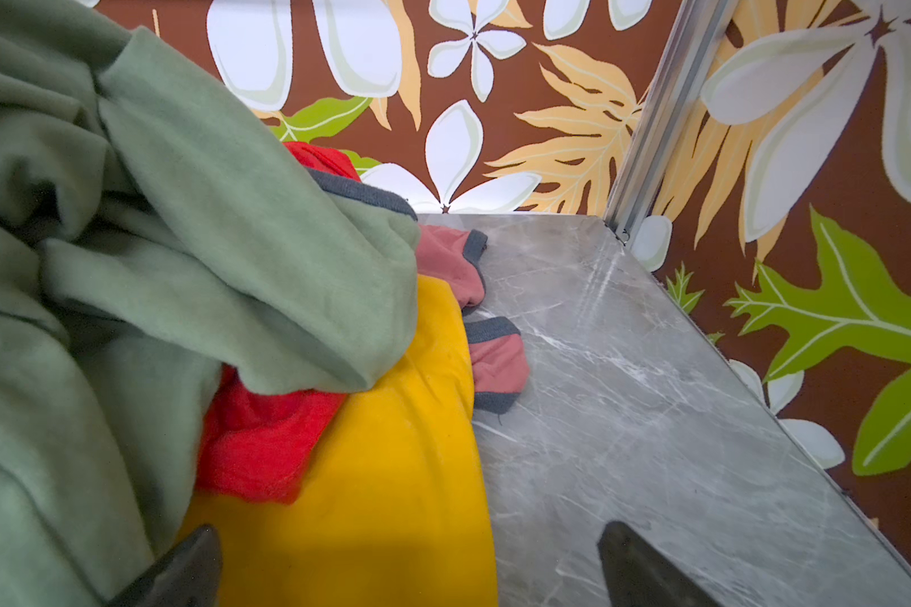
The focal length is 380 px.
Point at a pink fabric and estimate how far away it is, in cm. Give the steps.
Location: (500, 367)
Opposite edges: (495, 339), (504, 392)
Apparent span = sqrt((504 - 495)**2 + (392 - 339)**2) = 54 px
Physical span ~ 3.4 cm
Depth = focal length * physical span / apparent span = 380 * 3.4 / 54 = 23.9 cm
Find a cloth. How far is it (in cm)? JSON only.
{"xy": [358, 579], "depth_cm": 15.3}
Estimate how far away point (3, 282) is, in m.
0.100
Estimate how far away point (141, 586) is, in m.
0.078
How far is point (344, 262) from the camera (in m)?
0.157
